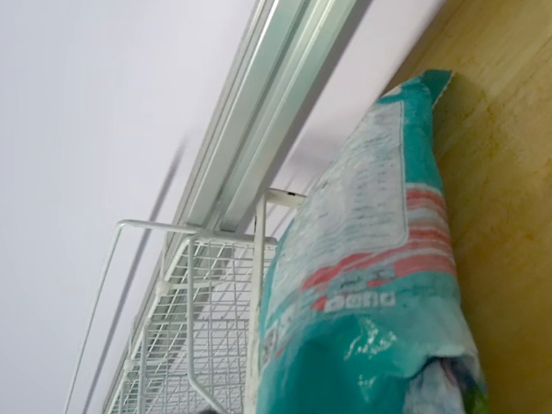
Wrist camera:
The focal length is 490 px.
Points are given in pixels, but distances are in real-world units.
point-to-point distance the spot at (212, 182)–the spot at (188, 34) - 7.1 cm.
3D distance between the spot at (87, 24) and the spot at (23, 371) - 39.7 cm.
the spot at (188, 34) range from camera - 22.5 cm.
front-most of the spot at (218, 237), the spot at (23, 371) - The spot at (218, 237).
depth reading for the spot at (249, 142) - 24.5 cm.
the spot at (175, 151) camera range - 28.9 cm.
